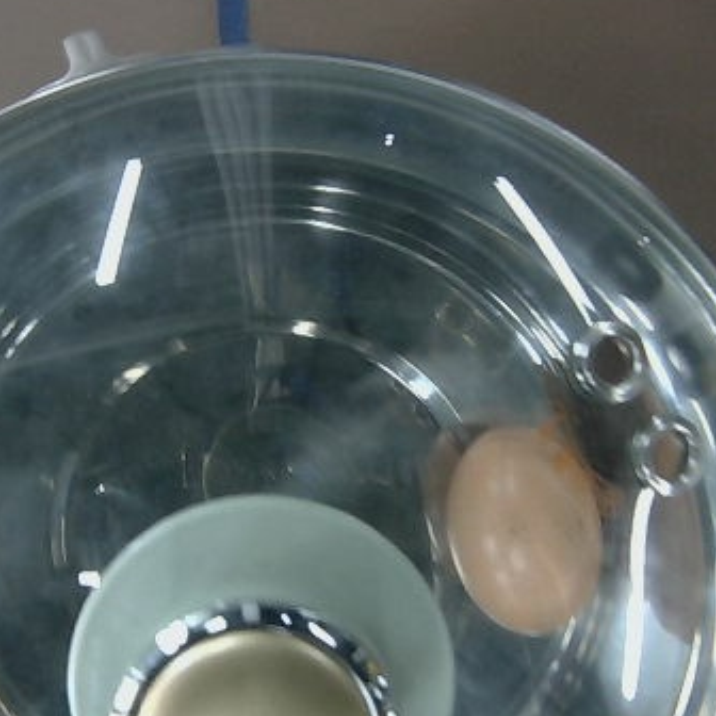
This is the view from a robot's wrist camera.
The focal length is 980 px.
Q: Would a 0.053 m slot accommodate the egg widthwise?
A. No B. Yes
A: B
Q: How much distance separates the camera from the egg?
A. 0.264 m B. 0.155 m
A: A
